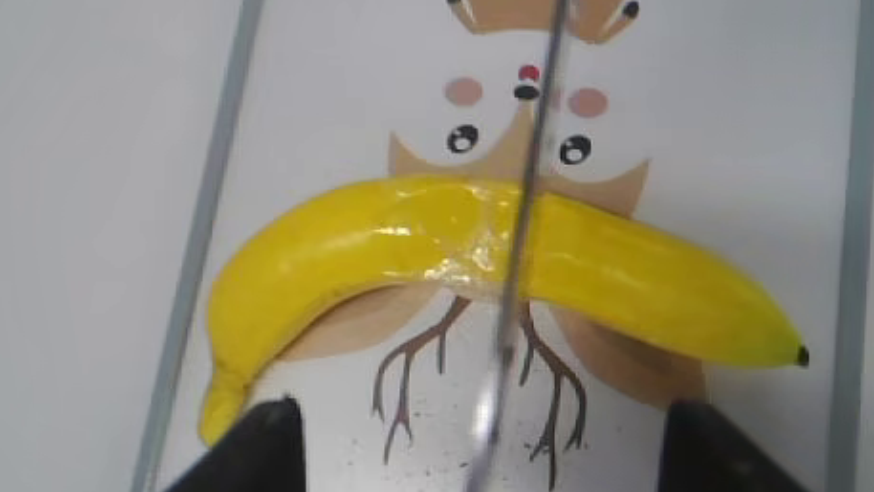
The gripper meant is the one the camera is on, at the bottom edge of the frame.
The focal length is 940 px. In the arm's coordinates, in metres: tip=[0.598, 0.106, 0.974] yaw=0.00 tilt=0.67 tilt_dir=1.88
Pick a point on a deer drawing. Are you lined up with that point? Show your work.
Deer drawing: pixel (524, 100)
Spot straight below the gripper: (607, 490)
Offset right in the picture ≈ -0.025 m
Offset up in the picture ≈ 0.133 m
Picture right, in the arm's axes = (cos(yaw), sin(yaw)) = (cos(0.00), sin(0.00)) = (1.000, 0.000)
Picture up, in the arm's axes = (-sin(yaw), cos(yaw)) = (0.000, 1.000)
Move = offset right × picture right + offset up × picture up = -0.025 × (1.000, 0.000) + 0.133 × (0.000, 1.000) = (-0.025, 0.133) m
New position = tip + move = (0.598, 0.106) + (-0.025, 0.133) = (0.573, 0.239) m
Length of the move = √((-0.025)² + 0.133²) = 0.135 m
Lined up (within 0.02 m)? 0.135 ≥ 0.02, so no
